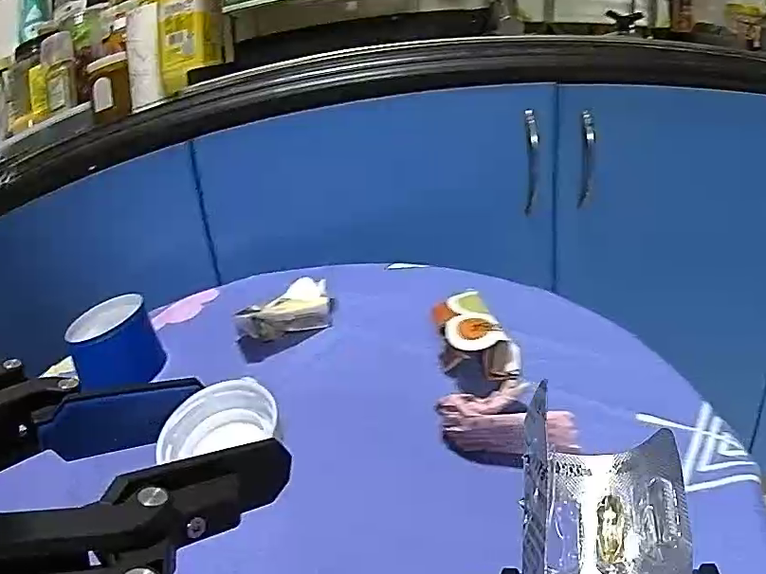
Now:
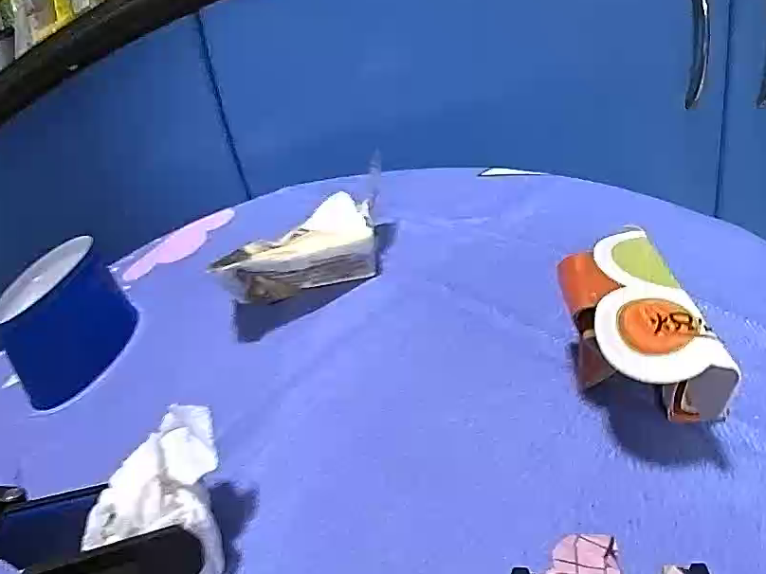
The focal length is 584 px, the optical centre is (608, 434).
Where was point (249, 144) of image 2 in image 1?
[224, 242]
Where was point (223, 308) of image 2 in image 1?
[231, 345]
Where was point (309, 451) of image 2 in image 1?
[304, 406]
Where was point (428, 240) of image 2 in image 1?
[358, 307]
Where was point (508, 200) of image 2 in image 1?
[406, 282]
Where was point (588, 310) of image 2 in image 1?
[443, 326]
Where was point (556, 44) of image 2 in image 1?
[434, 174]
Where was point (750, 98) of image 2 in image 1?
[572, 202]
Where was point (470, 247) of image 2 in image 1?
[384, 310]
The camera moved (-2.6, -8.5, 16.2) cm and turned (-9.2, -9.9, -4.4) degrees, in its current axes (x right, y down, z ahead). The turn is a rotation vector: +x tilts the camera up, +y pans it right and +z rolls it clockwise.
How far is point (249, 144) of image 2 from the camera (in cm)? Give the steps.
Match in image 1: (224, 242)
Lens distortion: too large to triangulate
Depth ≈ 32.1 cm
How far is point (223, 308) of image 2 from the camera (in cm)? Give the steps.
Match in image 1: (231, 345)
Lens distortion: too large to triangulate
Depth ≈ 22.2 cm
